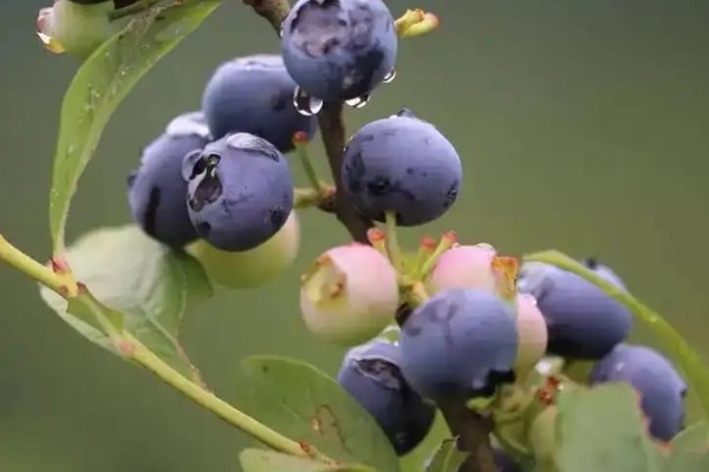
* **distance from the green leaf at (134,289) to the surface at (539,402) (centimeters):** 6.0
* **the green leaf at (134,289) camera range (centimeters):** 27.3
* **camera range to the thin twig at (336,163) (centimeters):** 24.9
